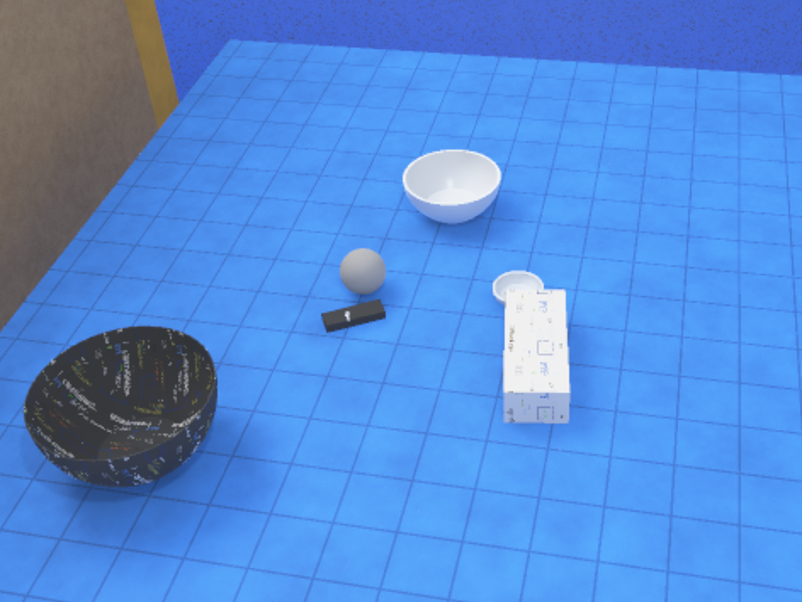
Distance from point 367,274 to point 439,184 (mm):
203
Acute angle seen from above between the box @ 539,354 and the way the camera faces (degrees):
9
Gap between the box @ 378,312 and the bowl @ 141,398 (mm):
142
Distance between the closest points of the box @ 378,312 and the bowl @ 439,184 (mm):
130
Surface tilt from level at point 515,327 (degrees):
0
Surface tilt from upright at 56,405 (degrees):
23
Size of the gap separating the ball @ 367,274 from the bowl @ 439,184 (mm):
88
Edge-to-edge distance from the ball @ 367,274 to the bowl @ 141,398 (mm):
185
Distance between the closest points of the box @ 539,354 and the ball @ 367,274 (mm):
131
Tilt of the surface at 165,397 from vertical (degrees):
43
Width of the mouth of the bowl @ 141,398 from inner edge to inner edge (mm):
156
